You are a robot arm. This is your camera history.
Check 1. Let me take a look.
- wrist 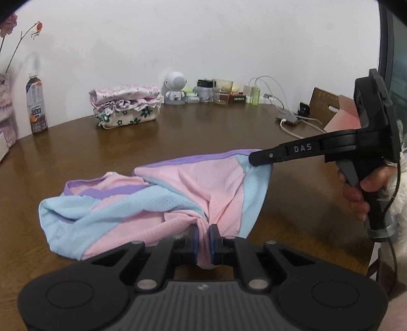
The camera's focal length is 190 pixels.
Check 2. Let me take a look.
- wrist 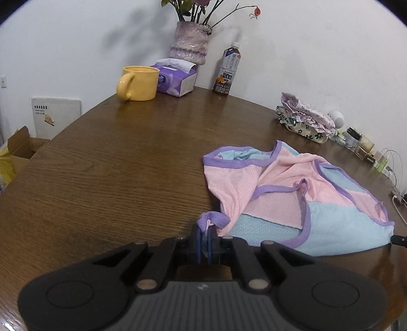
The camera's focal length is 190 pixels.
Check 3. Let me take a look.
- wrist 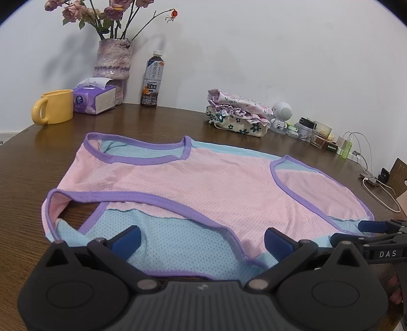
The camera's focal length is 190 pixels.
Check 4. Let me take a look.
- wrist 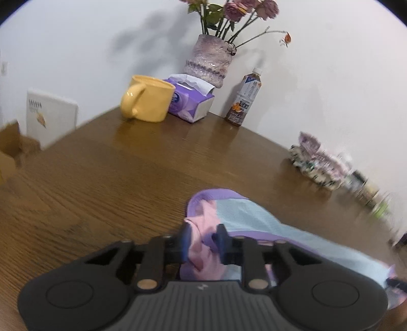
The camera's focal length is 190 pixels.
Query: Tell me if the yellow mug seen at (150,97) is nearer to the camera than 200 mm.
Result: Nope
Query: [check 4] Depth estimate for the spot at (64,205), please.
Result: The spot at (64,205) sits about 137 mm away.
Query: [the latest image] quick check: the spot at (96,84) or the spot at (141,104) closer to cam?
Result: That's the spot at (141,104).
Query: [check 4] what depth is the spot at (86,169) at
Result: Looks like 183 mm.
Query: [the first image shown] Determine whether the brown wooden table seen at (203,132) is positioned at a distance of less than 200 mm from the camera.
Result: Nope
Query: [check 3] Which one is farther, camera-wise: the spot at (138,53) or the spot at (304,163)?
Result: The more distant is the spot at (138,53).
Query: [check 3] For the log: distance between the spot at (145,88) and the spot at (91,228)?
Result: They're about 578 mm apart.
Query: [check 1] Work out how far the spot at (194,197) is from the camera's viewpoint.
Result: Roughly 209 mm.
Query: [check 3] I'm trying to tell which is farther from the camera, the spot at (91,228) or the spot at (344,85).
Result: The spot at (344,85) is further away.
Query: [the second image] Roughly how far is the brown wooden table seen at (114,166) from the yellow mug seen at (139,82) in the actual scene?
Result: Roughly 265 mm in a straight line.
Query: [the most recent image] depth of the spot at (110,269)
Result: It's 64 mm away.
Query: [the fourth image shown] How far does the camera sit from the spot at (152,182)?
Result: Roughly 214 mm.
